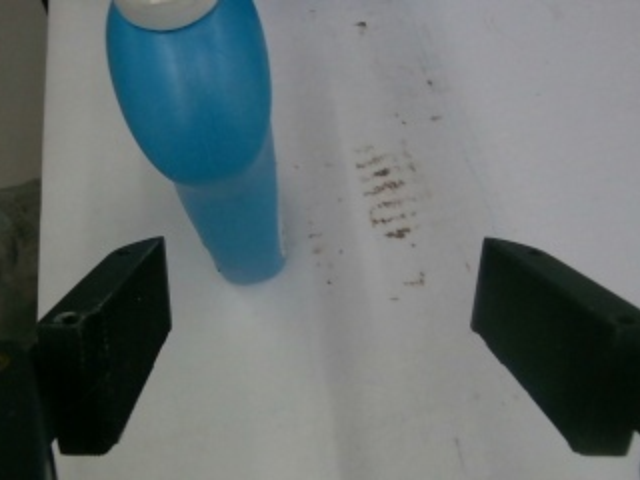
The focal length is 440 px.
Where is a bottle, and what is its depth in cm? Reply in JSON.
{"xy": [203, 111], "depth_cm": 13.6}
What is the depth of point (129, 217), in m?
0.300
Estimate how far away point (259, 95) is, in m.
0.144
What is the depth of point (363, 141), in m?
0.311
